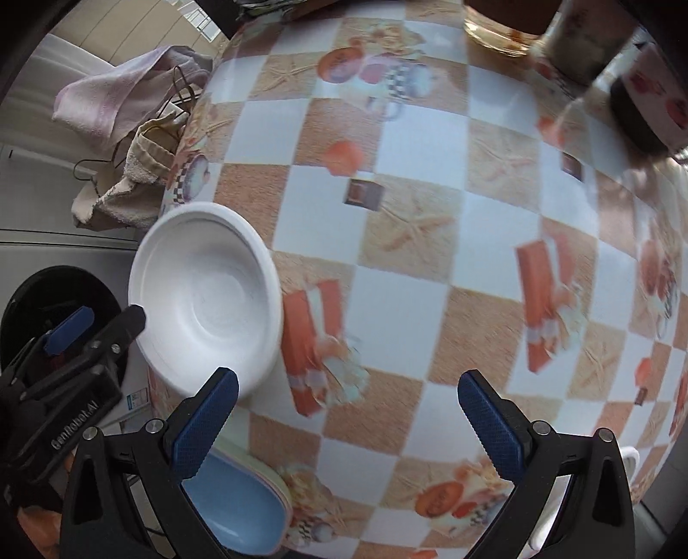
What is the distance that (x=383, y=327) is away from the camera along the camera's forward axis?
172mm

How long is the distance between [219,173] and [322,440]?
235 millimetres

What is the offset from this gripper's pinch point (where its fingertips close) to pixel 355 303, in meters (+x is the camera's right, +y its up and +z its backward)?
(0.007, 0.029, -0.045)

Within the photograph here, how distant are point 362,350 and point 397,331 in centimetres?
2.7

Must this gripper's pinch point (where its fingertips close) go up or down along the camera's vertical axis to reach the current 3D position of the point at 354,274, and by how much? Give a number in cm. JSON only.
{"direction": "up", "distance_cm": 4.8}

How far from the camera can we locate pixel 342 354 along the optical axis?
0.178 m

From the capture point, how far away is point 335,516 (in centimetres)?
18.8

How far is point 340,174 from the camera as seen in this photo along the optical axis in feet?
0.568

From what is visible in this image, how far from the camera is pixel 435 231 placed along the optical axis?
163 millimetres

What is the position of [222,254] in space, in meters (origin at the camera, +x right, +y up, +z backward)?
(-0.093, 0.029, -0.190)

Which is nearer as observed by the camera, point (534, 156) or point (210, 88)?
point (534, 156)

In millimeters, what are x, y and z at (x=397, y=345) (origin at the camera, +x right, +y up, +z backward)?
(36, -35, -170)

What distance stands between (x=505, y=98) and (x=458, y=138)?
0.069 meters

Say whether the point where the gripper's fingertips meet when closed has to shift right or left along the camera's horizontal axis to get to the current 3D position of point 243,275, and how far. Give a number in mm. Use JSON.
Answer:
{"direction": "left", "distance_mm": 75}

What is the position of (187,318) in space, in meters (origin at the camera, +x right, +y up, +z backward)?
(-0.132, -0.022, -0.199)

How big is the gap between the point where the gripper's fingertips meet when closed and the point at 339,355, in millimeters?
50

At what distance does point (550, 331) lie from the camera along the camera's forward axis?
5.82 inches

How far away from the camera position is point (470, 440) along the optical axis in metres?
0.162

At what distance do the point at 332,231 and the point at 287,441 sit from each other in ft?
0.553

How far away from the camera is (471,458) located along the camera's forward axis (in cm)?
16.3

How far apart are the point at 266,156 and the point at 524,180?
0.196 meters

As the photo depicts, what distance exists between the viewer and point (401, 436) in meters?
0.172

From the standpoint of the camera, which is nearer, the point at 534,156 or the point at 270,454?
the point at 534,156

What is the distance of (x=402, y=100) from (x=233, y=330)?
220 mm
